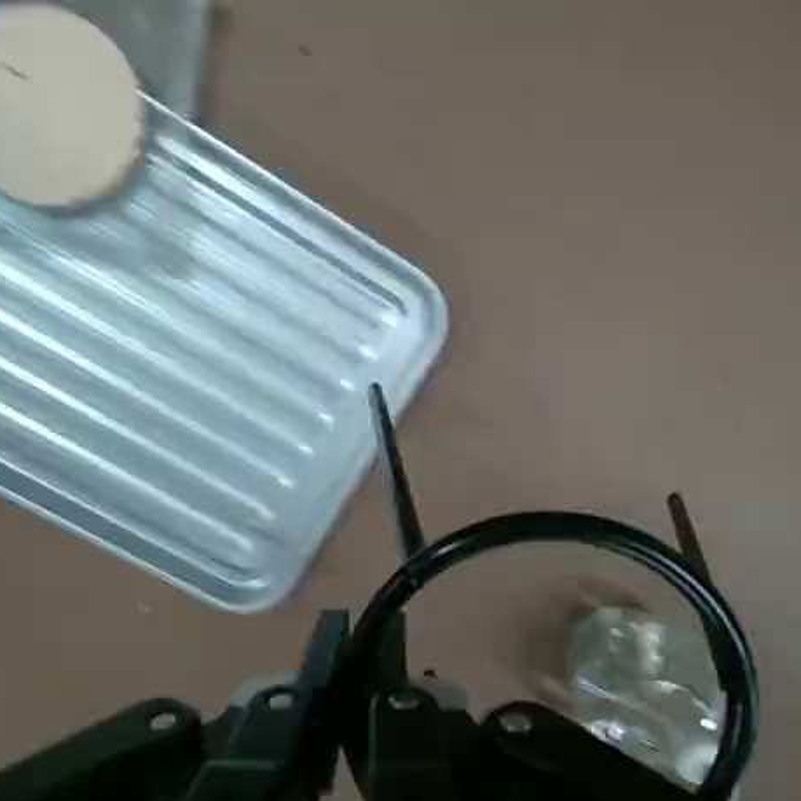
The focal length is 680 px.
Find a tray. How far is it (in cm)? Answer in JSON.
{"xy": [145, 365], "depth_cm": 33.2}
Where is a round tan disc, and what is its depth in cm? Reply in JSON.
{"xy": [44, 105], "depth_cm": 30.0}
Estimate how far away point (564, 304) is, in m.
0.35
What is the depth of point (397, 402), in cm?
34.3
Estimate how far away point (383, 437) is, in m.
0.29
